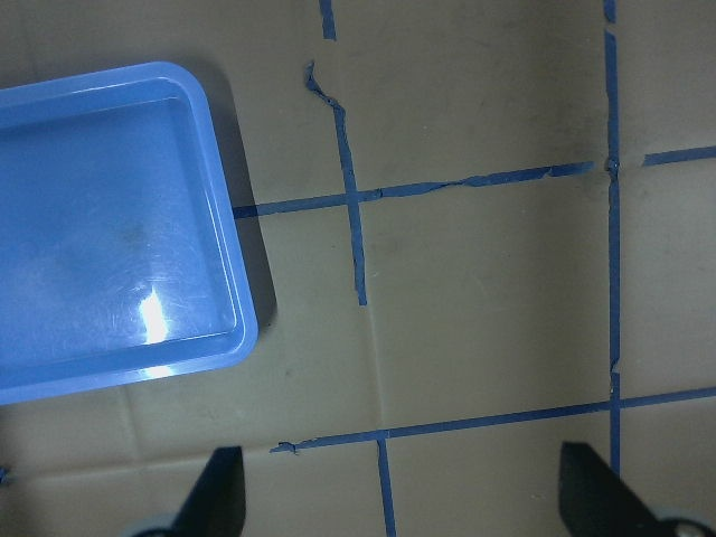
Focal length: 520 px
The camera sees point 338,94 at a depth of 445mm.
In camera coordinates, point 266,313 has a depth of 490mm.
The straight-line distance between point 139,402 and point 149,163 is 231mm.
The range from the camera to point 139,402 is 509mm.
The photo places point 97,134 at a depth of 448mm.
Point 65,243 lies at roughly 469mm from the camera.
